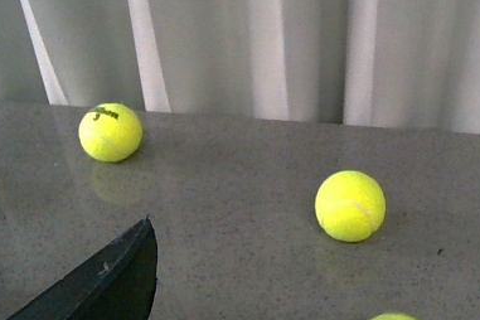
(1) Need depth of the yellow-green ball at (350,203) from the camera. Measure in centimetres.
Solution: Approximately 45 cm.
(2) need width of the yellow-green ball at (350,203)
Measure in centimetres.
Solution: Approximately 6 cm.
